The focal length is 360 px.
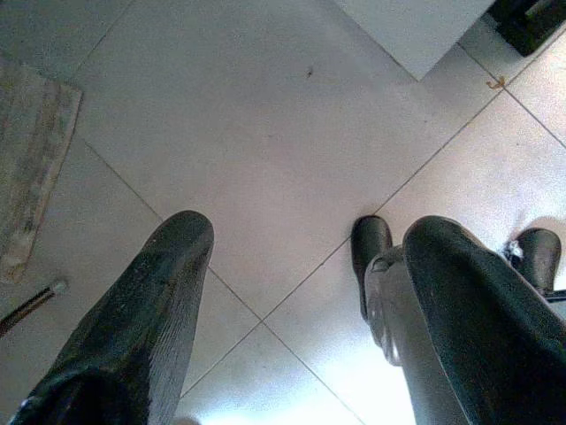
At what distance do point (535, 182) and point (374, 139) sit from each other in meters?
0.272

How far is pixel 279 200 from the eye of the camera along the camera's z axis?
2.097 feet

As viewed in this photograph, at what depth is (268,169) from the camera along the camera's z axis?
25.09 inches

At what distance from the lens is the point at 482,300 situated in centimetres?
6.8

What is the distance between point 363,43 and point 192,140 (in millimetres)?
342

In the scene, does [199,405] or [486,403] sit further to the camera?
[199,405]

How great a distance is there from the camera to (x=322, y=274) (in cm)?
64.0

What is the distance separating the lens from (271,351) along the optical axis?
2.185 ft

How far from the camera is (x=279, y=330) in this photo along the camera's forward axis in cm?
66.0

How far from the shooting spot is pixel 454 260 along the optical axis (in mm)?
79

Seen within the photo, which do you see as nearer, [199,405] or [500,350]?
[500,350]

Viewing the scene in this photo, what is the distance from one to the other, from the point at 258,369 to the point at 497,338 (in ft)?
2.210

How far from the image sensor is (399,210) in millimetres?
617

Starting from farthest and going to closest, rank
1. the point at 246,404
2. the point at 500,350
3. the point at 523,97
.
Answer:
the point at 246,404 > the point at 523,97 > the point at 500,350

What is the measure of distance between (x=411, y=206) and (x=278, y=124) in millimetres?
270

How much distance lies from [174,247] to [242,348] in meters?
0.643

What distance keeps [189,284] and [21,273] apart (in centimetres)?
83.5

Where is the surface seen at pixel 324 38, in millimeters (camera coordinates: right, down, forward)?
(66, -296, 615)

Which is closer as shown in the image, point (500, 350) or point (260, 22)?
point (500, 350)

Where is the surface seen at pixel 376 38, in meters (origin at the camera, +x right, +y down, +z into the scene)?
(0.149, -0.284, 0.590)

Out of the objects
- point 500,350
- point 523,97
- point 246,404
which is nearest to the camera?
point 500,350

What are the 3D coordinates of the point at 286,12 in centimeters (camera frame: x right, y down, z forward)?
(0.2, -34.3, 62.0)

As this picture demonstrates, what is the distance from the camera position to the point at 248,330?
2.188 feet
